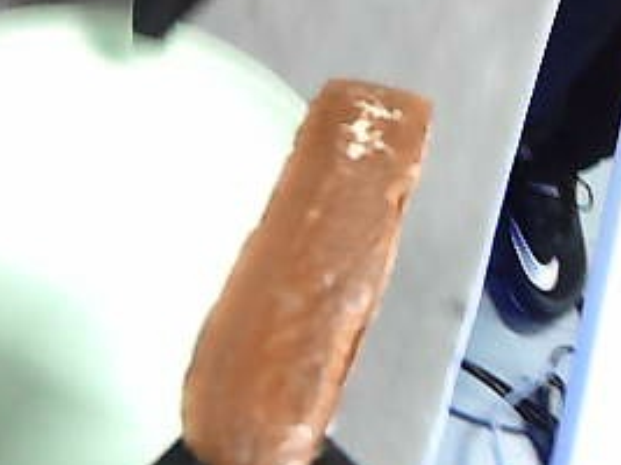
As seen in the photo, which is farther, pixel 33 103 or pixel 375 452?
pixel 33 103

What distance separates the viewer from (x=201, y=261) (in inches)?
15.47

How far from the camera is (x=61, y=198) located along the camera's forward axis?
0.393 m

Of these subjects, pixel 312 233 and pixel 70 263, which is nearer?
pixel 312 233

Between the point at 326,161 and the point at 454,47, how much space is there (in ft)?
1.203

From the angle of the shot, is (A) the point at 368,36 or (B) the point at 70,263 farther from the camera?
(A) the point at 368,36

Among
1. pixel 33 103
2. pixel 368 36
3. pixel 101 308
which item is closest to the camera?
pixel 101 308

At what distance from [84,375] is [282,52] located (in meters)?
0.173

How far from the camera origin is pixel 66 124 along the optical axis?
0.407 metres

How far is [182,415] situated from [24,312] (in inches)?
10.46

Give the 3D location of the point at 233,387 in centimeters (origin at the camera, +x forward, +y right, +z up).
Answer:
(10.8, -0.8, -1.6)

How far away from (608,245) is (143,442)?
0.216m

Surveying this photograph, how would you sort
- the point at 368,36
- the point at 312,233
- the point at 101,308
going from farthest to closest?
the point at 368,36
the point at 101,308
the point at 312,233

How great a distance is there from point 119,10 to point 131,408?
0.178 metres

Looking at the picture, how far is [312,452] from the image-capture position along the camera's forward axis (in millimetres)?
110

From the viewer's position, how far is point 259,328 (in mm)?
111

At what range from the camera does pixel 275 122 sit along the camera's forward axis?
42.8 centimetres

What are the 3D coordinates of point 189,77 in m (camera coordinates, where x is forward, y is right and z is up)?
(0.423, -0.049, 0.062)

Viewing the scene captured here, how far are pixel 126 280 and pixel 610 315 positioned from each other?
0.192 metres

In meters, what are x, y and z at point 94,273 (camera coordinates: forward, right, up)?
(0.381, -0.079, -0.015)

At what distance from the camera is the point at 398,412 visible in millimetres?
389

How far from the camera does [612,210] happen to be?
46.3 centimetres

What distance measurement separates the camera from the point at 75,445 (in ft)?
1.135
